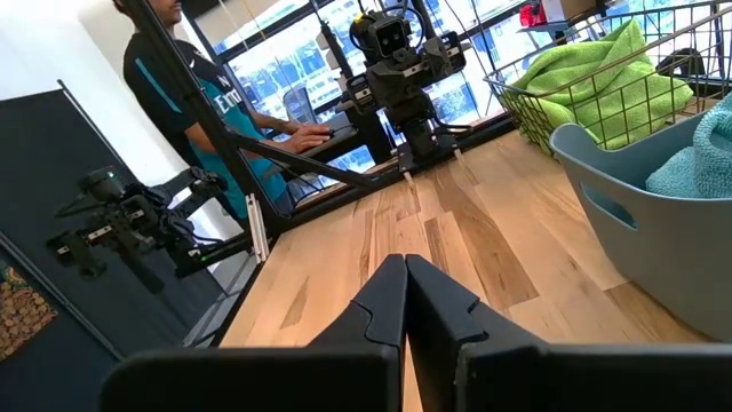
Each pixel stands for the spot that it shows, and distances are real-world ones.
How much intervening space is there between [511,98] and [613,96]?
152 millimetres

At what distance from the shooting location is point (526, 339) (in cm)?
6.0

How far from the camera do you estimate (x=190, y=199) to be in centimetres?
98.3

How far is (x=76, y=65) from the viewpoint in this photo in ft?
8.363

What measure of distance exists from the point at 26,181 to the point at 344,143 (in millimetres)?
1872

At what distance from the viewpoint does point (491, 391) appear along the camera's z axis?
0.048 metres

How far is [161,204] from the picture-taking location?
81.1 centimetres

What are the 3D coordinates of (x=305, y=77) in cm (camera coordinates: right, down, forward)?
(-66.8, -128.9, 369.1)

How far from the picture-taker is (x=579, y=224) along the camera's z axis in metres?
0.384

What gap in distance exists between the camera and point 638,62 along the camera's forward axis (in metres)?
0.477

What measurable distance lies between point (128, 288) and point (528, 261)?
8.406ft

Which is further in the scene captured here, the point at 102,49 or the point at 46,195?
the point at 102,49

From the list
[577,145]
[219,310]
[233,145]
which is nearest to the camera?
[577,145]

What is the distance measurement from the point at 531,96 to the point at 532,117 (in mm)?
39

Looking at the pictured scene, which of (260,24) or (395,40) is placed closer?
(395,40)

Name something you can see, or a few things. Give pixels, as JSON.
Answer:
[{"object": "standing person", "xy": [159, 77]}]

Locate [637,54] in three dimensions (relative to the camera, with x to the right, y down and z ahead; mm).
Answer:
(330, -190, 457)

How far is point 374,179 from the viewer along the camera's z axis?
772mm
